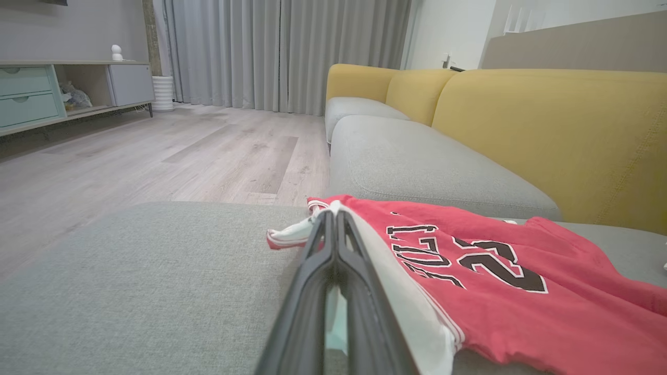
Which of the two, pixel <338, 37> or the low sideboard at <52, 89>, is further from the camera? Pixel <338, 37>.
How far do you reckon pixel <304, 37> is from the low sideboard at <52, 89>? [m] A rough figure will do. 2.57 m.
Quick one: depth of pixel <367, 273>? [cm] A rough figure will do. 7 cm.
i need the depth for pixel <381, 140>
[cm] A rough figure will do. 89 cm.
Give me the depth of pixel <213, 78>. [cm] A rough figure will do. 331 cm.
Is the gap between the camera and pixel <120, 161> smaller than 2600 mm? Yes.
